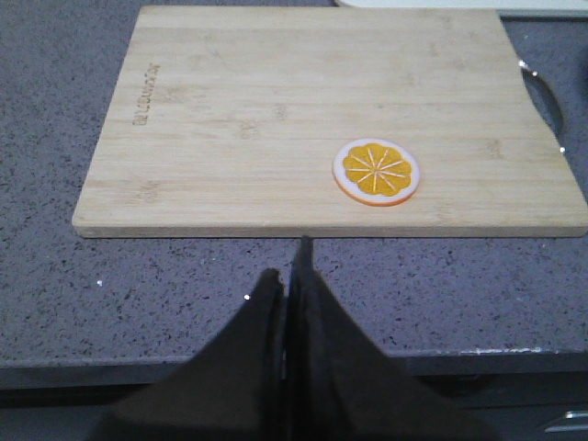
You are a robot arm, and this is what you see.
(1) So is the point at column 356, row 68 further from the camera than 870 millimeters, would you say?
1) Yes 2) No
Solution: 2
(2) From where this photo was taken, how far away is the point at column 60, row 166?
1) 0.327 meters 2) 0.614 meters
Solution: 1
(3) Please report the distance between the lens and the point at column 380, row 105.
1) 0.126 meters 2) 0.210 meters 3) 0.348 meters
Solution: 3
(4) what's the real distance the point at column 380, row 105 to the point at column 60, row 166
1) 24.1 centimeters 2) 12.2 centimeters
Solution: 1
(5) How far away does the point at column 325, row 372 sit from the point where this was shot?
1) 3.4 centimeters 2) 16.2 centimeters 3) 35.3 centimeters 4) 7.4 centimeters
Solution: 4
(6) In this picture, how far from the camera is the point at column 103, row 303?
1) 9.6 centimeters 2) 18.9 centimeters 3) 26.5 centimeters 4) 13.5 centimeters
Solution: 3
